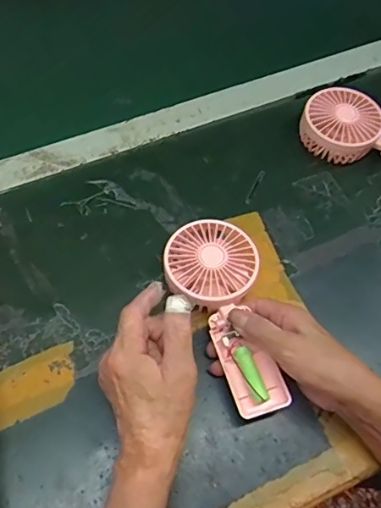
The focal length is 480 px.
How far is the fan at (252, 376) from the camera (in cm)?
43.4
